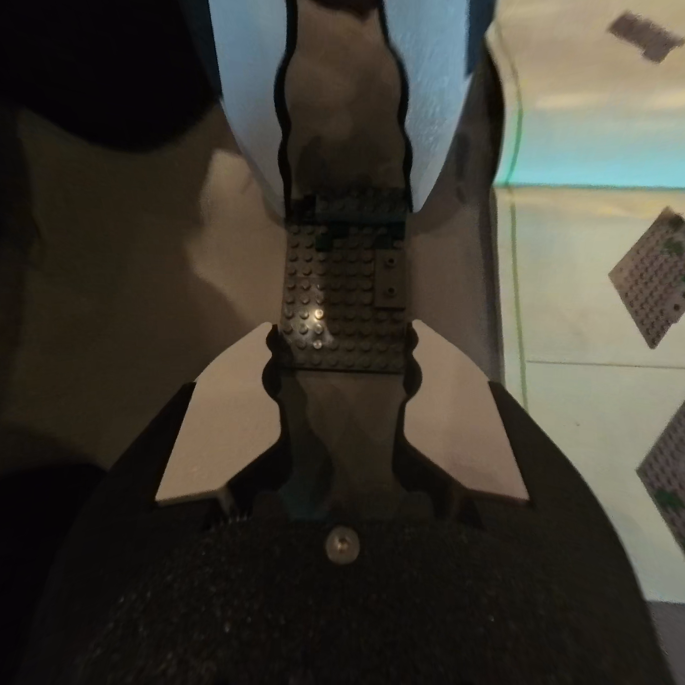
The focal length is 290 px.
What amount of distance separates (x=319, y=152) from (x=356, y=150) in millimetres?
23

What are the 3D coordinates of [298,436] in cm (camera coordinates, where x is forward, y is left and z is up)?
(14.1, 2.1, -4.6)

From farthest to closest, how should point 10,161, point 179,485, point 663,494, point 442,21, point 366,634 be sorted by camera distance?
point 10,161 → point 663,494 → point 442,21 → point 179,485 → point 366,634

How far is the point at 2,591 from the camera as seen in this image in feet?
0.369

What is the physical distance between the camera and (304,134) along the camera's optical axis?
177 millimetres

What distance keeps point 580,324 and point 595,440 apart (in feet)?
0.183

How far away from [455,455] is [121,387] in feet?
0.532

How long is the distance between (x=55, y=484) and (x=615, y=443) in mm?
256

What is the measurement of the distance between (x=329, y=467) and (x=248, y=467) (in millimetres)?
80

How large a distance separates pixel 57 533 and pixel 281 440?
123 mm

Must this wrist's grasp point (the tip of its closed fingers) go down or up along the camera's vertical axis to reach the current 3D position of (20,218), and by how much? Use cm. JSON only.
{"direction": "up", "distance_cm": 6.5}

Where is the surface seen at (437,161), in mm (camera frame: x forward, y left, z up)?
(130, -43, 82)

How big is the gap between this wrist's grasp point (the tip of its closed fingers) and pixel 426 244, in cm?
6.8

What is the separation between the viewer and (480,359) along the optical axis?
0.146 metres

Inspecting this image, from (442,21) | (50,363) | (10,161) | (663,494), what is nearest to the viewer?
(442,21)

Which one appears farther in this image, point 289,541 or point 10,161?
point 10,161

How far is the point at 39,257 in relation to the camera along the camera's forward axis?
0.165 meters

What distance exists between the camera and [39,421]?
5.73 inches

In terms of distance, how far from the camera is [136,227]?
167 millimetres

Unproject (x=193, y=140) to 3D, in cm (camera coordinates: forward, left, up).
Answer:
(17.8, 9.2, 12.5)

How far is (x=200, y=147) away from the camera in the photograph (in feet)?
0.582

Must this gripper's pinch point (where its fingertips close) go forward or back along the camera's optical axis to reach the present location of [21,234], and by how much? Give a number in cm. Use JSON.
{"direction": "forward", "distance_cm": 2.4}

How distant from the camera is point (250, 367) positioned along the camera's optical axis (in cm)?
9.7

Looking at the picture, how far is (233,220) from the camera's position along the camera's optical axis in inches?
6.56

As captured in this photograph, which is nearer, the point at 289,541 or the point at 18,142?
the point at 289,541

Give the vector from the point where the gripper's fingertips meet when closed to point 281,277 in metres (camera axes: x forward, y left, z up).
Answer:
(0.014, 0.034, 0.027)

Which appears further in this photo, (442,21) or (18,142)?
(18,142)
